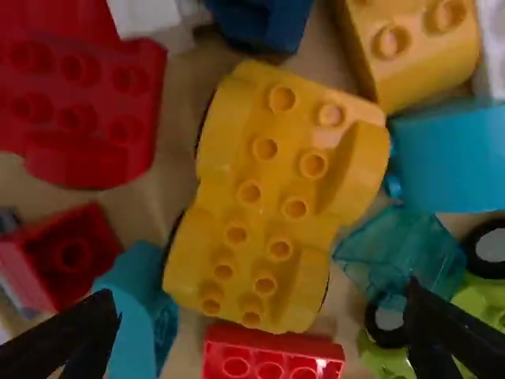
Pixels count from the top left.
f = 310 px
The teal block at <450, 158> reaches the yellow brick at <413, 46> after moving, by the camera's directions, 15 mm to the left, 33 mm up and 6 mm back.
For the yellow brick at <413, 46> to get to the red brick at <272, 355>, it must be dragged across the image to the left.
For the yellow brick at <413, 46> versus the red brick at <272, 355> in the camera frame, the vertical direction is up.
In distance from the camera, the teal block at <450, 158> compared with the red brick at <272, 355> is closer.
